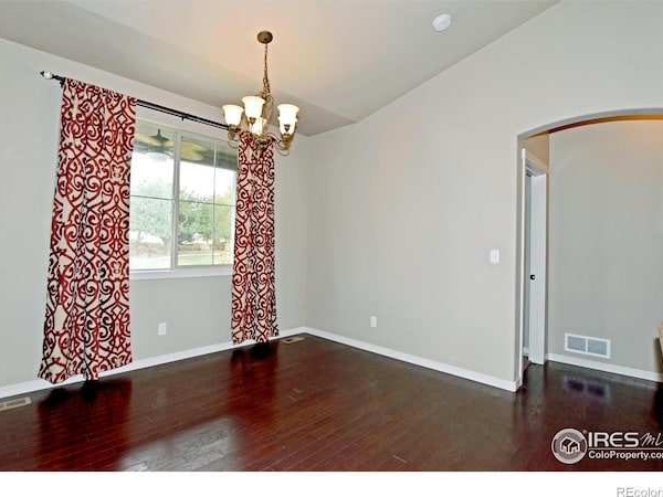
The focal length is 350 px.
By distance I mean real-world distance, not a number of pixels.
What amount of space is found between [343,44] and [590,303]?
367 centimetres

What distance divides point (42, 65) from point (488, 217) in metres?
4.09

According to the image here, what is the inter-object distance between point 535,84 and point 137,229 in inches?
156

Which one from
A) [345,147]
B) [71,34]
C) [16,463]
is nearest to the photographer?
[16,463]

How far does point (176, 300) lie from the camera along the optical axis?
379 cm

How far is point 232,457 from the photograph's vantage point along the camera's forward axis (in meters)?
2.10

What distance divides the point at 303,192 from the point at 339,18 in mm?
2510

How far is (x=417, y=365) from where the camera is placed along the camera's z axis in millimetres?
3820

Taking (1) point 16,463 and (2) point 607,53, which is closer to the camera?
(1) point 16,463

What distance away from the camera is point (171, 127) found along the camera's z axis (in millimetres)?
3745

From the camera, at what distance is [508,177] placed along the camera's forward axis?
323cm

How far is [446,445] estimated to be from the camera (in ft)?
7.38

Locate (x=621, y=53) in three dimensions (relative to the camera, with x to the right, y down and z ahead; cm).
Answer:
(221, -148, 268)

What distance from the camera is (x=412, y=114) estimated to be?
3.96 meters

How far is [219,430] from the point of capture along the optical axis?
242cm

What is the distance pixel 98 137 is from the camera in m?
3.10

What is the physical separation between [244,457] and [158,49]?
121 inches

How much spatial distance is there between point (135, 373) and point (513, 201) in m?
3.88

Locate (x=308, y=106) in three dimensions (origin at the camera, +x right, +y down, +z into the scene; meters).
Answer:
(-0.25, -1.60, 3.98)

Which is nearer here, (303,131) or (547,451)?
(547,451)

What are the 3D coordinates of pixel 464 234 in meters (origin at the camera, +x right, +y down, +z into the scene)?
(1.33, -0.14, 3.52)

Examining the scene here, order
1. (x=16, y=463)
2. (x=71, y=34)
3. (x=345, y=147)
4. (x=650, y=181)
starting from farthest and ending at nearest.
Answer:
1. (x=345, y=147)
2. (x=650, y=181)
3. (x=71, y=34)
4. (x=16, y=463)
